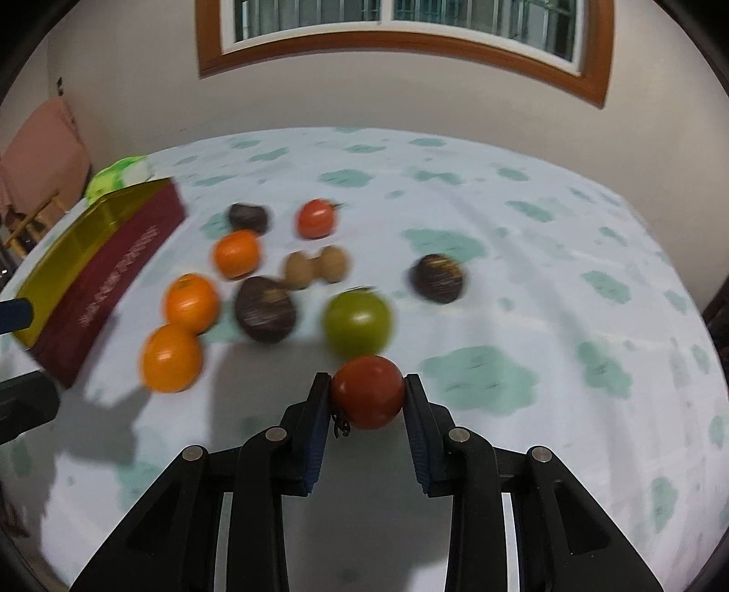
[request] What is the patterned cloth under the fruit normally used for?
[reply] Covering and protecting a table
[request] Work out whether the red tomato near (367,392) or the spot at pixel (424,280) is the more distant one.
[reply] The spot at pixel (424,280)
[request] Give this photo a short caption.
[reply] Gripper holding a small tomato
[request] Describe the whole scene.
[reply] A black two-fingered gripper holds a small red tomato above a table with a white cloth patterned in pale green. Several round fruits and other items in orange, green, red and dark brown sit on the table, with an open dark red box at the left. Behind the table are a plain wall and a wood-framed window.
